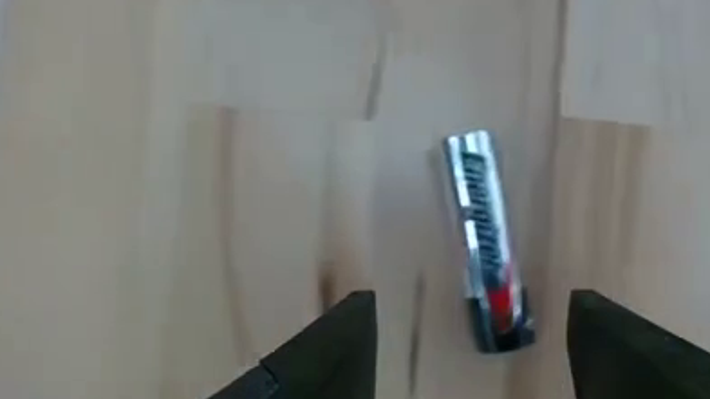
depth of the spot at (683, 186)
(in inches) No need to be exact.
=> 5 in
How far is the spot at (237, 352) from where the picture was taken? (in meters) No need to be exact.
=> 0.14 m
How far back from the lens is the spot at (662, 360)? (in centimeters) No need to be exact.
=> 7 cm
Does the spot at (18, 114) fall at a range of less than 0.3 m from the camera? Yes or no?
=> yes
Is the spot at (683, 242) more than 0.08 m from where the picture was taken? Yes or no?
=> yes
